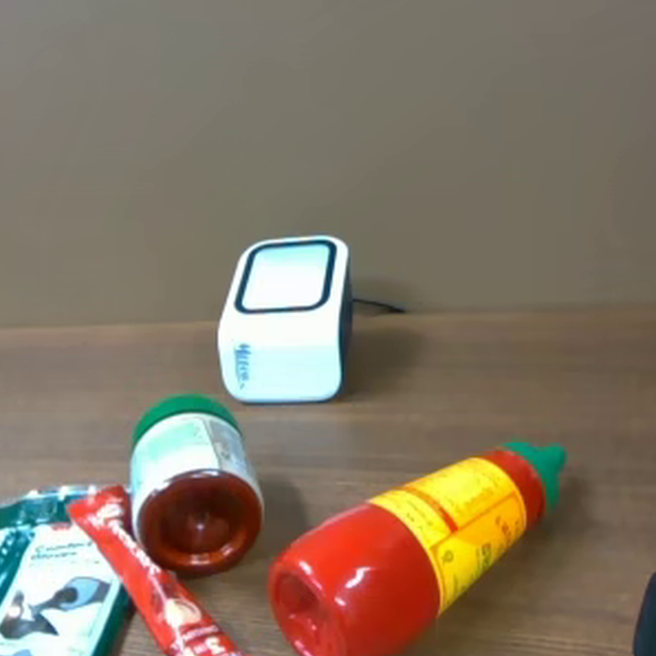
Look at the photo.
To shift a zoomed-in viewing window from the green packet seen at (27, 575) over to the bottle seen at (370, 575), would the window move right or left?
right
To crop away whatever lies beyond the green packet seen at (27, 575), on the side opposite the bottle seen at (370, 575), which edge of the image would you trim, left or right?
left
